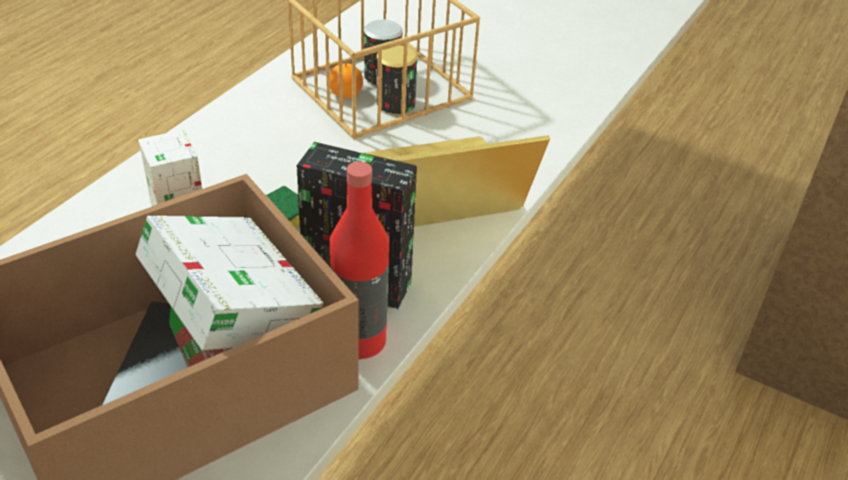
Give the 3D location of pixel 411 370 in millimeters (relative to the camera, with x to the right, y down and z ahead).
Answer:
(-30, 312, 2251)

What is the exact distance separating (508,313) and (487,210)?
90.6 centimetres

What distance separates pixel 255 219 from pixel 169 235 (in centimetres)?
18.6

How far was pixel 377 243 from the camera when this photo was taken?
118.7 cm

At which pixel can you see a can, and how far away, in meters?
[395,80], 1.709 meters

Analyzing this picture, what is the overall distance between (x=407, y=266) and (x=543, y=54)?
77.2cm

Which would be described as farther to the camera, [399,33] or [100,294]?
[399,33]

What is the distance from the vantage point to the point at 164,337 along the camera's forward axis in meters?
1.273

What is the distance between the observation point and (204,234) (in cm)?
120.8

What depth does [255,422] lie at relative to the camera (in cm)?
117.4

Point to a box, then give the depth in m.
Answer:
[223, 278], 1.134 m

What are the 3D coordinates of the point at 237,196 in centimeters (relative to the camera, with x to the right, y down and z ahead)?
(-26.4, -6.2, 133.4)

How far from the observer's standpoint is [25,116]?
296.9cm

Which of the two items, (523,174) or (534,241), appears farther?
(534,241)

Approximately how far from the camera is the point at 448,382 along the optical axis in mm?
2228

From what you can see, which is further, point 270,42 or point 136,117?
point 270,42

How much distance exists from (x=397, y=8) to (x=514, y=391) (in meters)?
0.919

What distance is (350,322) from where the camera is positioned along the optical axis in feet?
3.838

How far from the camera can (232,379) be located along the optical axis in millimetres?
1101
